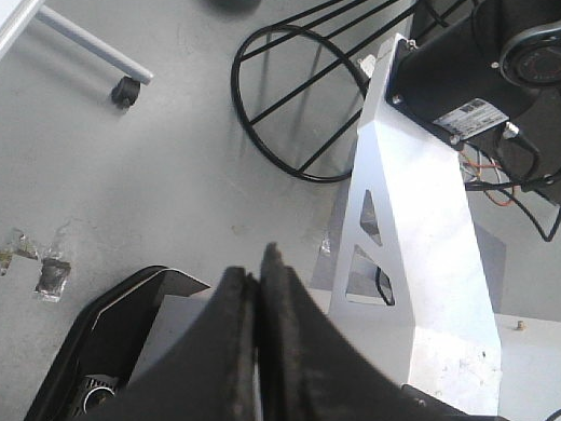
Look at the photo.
The photo places the point at (148, 138) at a depth of 1190 millimetres.
The distance from the camera to the point at (496, 146) is 491 millimetres.
From the viewpoint of this photo, the point at (384, 122) is 473 millimetres away.
